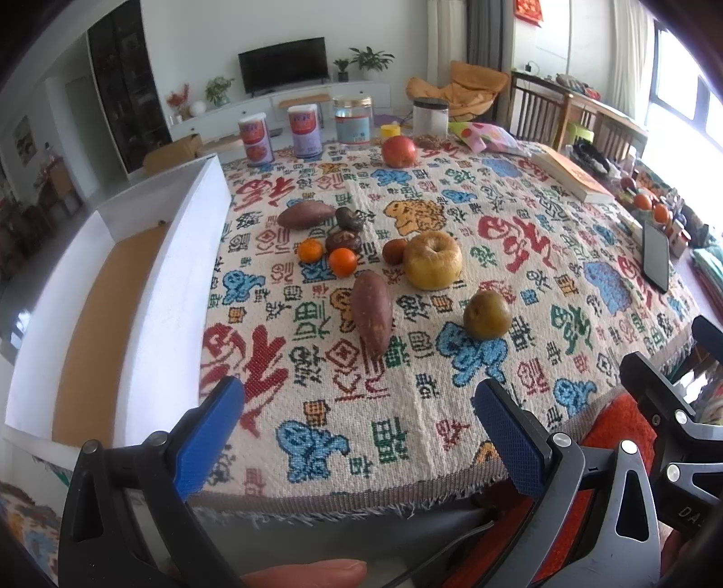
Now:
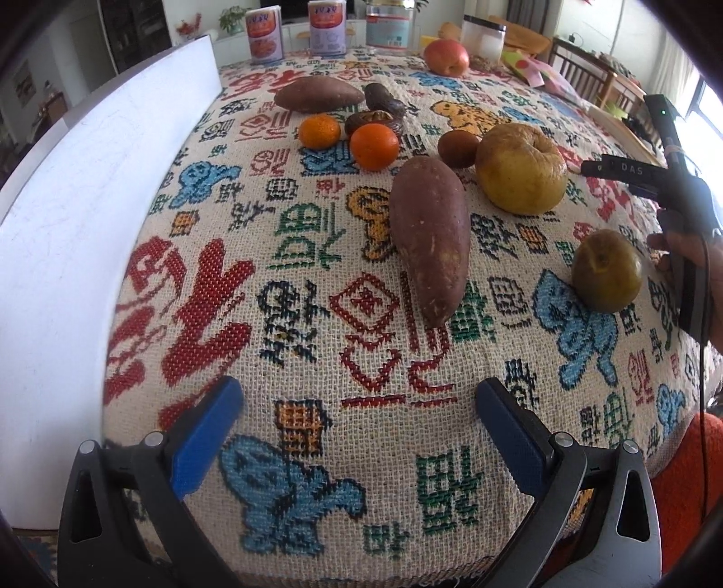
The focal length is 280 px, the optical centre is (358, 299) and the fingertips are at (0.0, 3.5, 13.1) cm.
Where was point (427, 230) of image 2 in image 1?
[366, 316]
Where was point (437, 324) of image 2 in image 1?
[377, 360]
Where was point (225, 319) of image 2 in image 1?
[273, 367]
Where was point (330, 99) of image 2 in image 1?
[314, 219]
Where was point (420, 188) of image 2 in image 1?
[362, 296]
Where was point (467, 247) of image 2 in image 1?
[389, 320]
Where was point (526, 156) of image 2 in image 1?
[425, 259]
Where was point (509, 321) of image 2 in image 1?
[419, 354]
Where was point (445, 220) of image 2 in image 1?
[374, 310]
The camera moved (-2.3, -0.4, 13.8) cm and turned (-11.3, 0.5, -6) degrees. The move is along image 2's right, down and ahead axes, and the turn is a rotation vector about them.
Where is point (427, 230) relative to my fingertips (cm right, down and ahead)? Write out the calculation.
Match in image 1: (366, 316)
Lens distortion: small
Corrected for the turn = (366, 316) rotated by (11.3, -0.5, 6) degrees = (365, 261)
Parallax in x = 365 − 427 = -62 px
Pixels from centre = 365 − 358 = 7 px
Depth = (focal length × move right − pixels from centre × move ahead) / parallax = (280 × (-2.3) − 7 × 13.8) / (-62) = (-644 − 96.6) / (-62) = -740.6 / (-62) = 11.9 cm
Right of the camera ≈ 3.1 cm
Down from the camera ≈ -3.1 cm
Offset = (right, down, depth) − fingertips = (3.1, -3.1, 11.9) − (0.0, 3.5, 13.1) = (3.1, -6.6, -1.2) cm
If I closed now, would that point be between the fingertips? no
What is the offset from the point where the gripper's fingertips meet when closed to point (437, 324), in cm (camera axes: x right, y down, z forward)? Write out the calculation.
Match in image 1: (377, 360)
Lens distortion: small
Corrected for the turn = (377, 360) rotated by (11.3, -0.5, 6) degrees = (371, 305)
Parallax in x = 371 − 437 = -66 px
Pixels from centre = 371 − 358 = 13 px
Depth = (focal length × move right − pixels from centre × move ahead) / parallax = (280 × (-2.3) − 13 × 13.8) / (-66) = (-644 − 179.4) / (-66) = -823.4 / (-66) = 12.5 cm
Right of the camera ≈ 3.7 cm
Down from the camera ≈ 1.2 cm
Offset = (right, down, depth) − fingertips = (3.7, 1.2, 12.5) − (0.0, 3.5, 13.1) = (3.7, -2.3, -0.6) cm
If I closed now, would that point be between the fingertips? no
